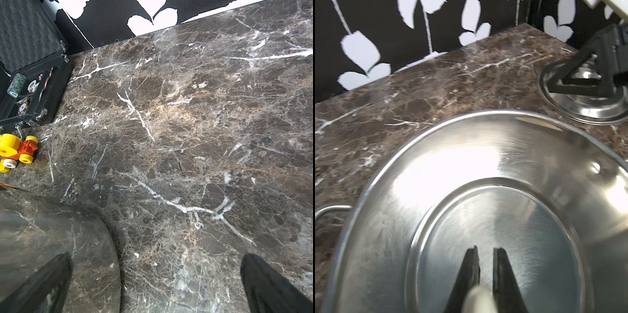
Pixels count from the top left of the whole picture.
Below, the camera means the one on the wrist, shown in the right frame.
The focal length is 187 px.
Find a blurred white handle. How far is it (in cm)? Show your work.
Pixel: (478, 303)
Opposite edges: (463, 303), (495, 303)
Size in pixels = 495 - 463 = 32 px
Physical size ≈ 1.1 cm
Distance = focal length · physical size / size in pixels = 187 · 1.1 / 32 = 6.4 cm
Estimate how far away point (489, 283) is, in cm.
24.9
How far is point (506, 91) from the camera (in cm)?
50.7
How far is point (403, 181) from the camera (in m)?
0.206
